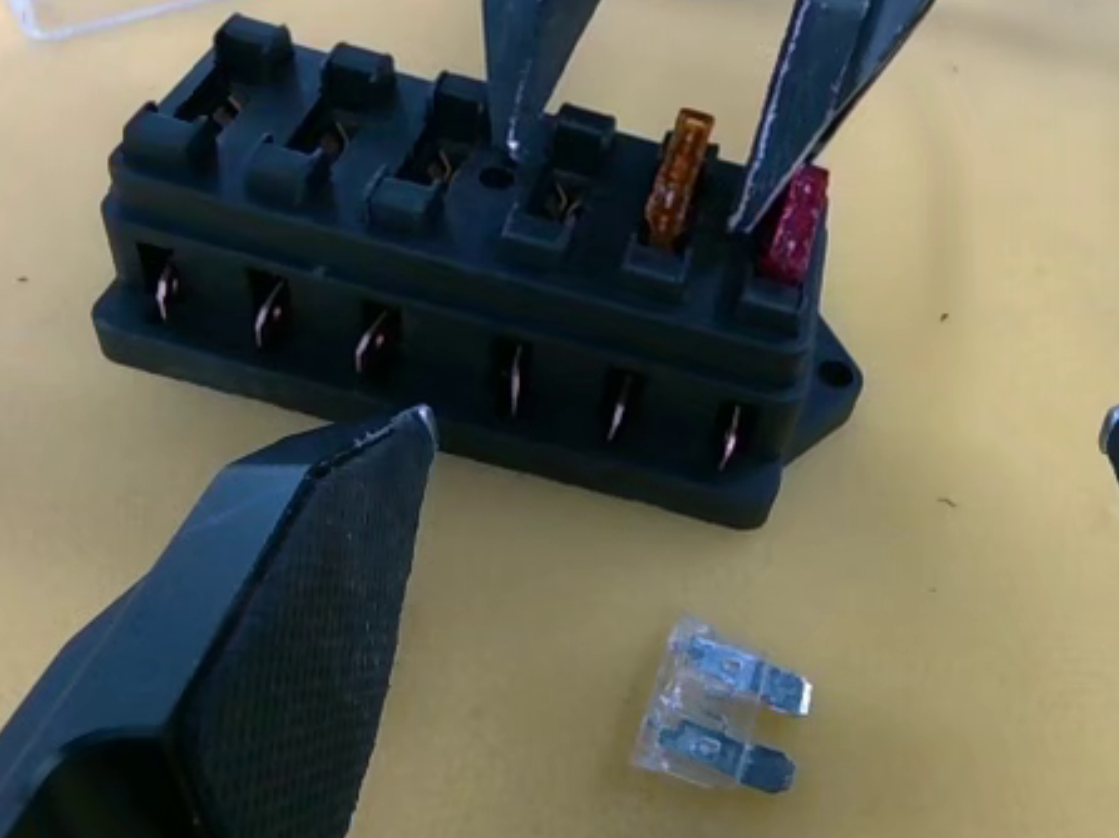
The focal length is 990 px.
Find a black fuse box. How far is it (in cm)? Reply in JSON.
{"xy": [332, 252], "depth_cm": 13.2}
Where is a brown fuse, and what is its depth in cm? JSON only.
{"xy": [693, 126], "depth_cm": 13.8}
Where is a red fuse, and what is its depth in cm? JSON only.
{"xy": [801, 212], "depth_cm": 13.5}
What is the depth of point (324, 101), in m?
0.144
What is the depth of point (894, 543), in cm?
14.4
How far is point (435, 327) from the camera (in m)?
0.136
